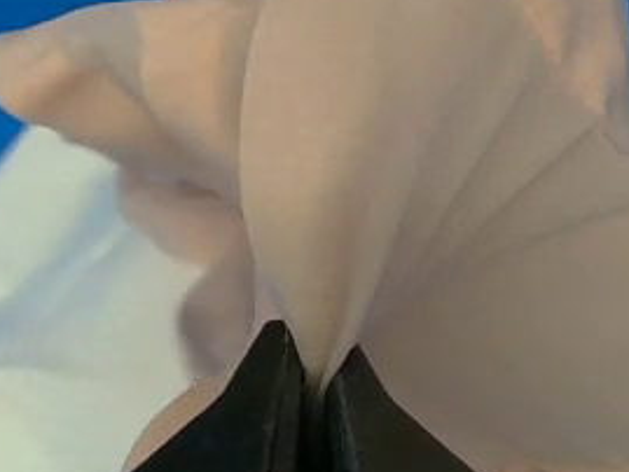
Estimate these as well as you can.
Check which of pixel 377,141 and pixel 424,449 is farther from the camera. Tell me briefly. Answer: Pixel 377,141, by depth.
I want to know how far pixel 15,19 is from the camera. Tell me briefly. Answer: Looks like 12.5 in.
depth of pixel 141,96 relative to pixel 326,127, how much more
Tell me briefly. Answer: Approximately 1.0 in.
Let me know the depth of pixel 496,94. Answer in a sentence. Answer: That's 5.6 in.
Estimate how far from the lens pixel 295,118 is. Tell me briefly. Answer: Close to 5.2 in.
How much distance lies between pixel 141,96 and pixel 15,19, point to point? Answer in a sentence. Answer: My estimate is 7.3 in.
